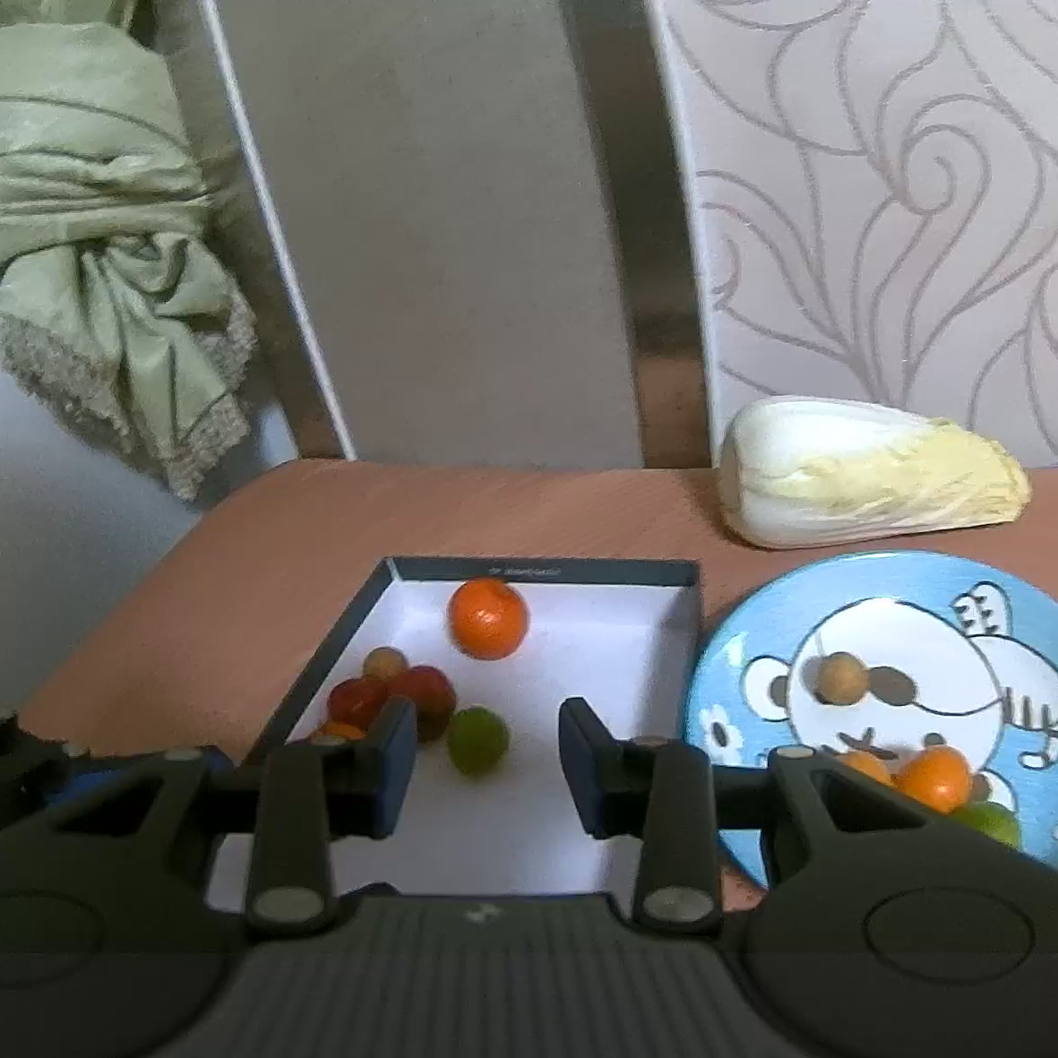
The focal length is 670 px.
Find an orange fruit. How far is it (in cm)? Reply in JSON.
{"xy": [486, 608], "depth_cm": 32.5}
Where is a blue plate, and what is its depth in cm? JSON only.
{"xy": [975, 661], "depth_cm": 25.1}
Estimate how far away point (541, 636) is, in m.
0.346
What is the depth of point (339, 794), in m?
0.091
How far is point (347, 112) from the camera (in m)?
0.425
